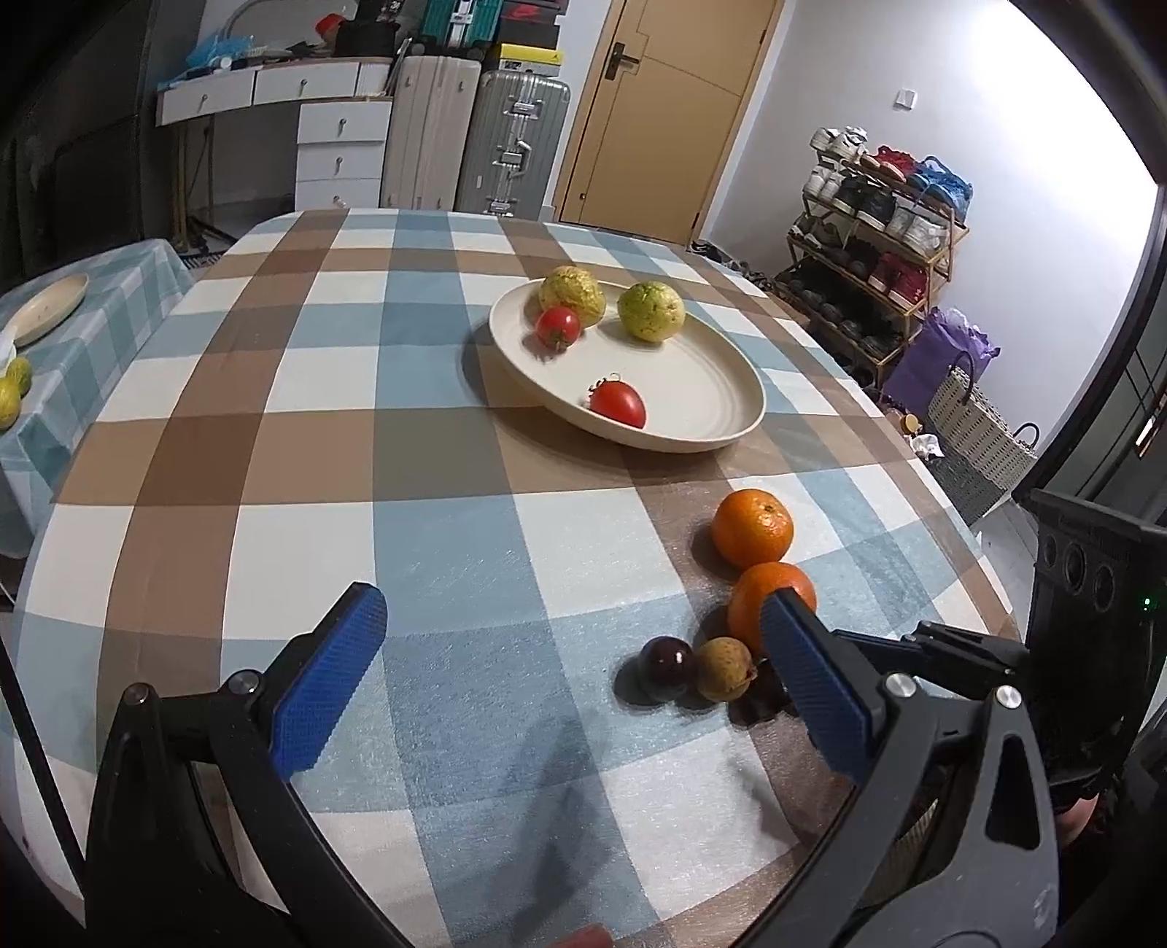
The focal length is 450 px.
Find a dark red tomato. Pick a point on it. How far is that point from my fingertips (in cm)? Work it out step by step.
Where the fingertips would meet: pixel (571, 574), depth ~ 13.1 cm
Dark red tomato: pixel (613, 399), depth ~ 24.5 cm
Ahead = object depth - fingertip depth = 24.5 - 13.1 = 11.4 cm
Right of the fingertips ~ 2.3 cm
Down from the fingertips ~ -6.6 cm
Total distance = sqrt(ahead**2 + right**2 + down**2) = sqrt(11.4**2 + 2.3**2 + (-6.6)**2) = 13.4 cm
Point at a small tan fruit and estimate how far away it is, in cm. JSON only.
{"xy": [727, 669], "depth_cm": 14.7}
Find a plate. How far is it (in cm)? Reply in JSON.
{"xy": [702, 393], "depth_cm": 32.2}
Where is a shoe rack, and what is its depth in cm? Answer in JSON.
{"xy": [881, 241], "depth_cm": 129.0}
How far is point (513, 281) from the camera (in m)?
0.391
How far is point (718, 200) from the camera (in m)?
2.309
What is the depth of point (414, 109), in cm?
117.8
